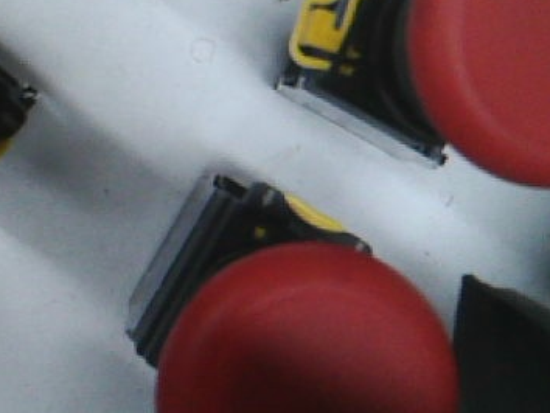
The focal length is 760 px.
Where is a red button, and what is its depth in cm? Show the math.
Location: (308, 381)
Endpoints: (157, 395), (456, 395)
Span in pixels = 456 - 157 = 299 px
True span ≈ 3.7 cm
Depth = focal length * true span / span in pixels = 760 * 3.7 / 299 = 9.4 cm
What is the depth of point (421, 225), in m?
0.172
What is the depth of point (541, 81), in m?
0.093
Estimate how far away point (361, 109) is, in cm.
13.4
